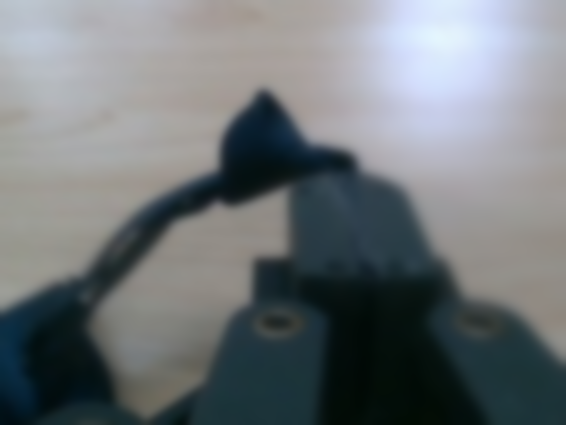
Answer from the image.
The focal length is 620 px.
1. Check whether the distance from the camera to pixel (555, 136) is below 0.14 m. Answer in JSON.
{"answer": false}
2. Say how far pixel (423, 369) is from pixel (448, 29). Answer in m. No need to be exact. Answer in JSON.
{"answer_m": 0.19}
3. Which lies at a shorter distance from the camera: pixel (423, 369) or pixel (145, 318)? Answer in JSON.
{"answer": "pixel (423, 369)"}
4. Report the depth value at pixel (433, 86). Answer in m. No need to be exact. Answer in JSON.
{"answer_m": 0.22}
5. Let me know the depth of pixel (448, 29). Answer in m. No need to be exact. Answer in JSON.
{"answer_m": 0.24}
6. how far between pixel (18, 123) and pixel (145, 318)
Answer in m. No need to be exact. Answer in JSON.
{"answer_m": 0.10}
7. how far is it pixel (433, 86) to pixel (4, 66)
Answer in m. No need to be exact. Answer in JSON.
{"answer_m": 0.17}
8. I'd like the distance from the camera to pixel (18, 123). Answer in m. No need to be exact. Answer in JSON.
{"answer_m": 0.22}
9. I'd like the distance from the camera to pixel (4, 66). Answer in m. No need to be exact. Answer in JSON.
{"answer_m": 0.25}
